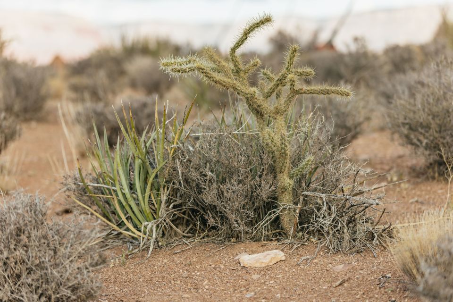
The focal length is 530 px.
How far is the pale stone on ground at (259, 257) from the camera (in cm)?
388.7
